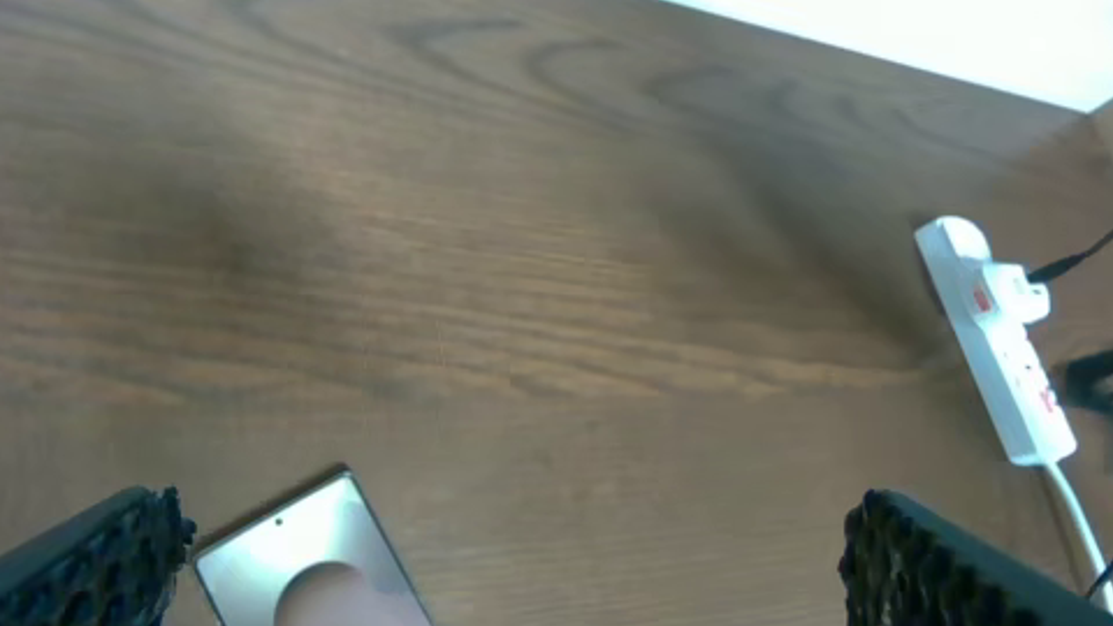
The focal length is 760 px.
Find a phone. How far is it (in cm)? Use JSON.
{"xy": [321, 615], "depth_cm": 32.1}
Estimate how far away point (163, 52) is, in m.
0.420
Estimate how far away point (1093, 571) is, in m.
0.551
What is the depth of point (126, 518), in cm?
9.0
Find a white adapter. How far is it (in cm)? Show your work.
Location: (991, 300)
Opposite edges: (960, 219), (1063, 458)
Size in the image = √((1063 − 960)² + (458 − 219)²) = 260 px
Real size ≈ 20.0 cm
Distance = focal length × real size ÷ size in the image = 760 × 20.0 ÷ 260 = 58.5 cm
